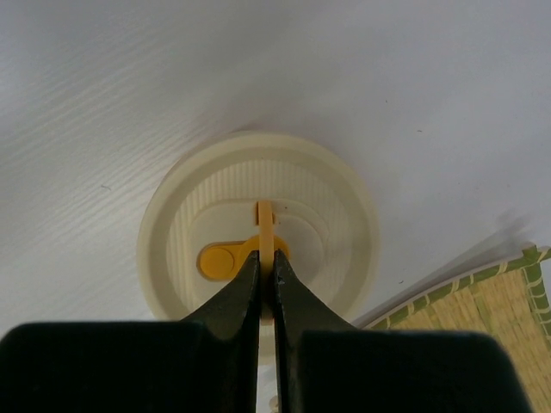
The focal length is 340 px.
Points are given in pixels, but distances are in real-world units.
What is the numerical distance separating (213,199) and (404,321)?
17.1 cm

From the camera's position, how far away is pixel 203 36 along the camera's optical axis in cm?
19.4

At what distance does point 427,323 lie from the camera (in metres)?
0.243

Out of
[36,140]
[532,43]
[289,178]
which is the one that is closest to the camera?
[289,178]

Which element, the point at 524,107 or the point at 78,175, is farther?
the point at 524,107

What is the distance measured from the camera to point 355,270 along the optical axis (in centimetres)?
16.1

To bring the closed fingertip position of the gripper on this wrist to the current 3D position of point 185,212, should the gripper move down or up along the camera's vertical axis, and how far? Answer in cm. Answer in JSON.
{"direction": "up", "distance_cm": 1.9}

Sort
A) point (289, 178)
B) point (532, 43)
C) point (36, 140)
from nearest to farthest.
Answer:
point (289, 178) < point (36, 140) < point (532, 43)

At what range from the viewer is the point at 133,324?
3.5 cm

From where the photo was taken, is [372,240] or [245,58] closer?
[372,240]

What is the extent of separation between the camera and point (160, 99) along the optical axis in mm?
198

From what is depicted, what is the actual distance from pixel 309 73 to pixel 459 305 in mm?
193

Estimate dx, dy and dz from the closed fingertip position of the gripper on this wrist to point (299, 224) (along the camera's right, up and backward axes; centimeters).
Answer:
(1.4, 1.3, -0.4)

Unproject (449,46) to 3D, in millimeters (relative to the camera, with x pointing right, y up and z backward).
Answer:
(110, 103, -210)

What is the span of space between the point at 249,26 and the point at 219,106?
49 millimetres

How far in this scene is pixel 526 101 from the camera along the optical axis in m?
0.224

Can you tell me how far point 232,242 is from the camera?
0.502ft

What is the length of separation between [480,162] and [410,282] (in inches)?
3.81

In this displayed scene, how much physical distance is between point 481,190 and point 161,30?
231 mm

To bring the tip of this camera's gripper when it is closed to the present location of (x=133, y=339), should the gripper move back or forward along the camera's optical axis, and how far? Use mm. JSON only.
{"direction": "back", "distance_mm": 115}

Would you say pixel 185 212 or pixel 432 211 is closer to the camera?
pixel 185 212

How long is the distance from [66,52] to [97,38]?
0.019m

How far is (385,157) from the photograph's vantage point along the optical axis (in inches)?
8.71

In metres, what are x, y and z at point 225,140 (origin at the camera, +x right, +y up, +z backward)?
(-0.021, 0.029, -0.140)

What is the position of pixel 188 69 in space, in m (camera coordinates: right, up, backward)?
(-0.051, 0.082, -0.196)

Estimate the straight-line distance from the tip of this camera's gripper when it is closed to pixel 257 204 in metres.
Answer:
0.023

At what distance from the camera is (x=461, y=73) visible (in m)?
0.215
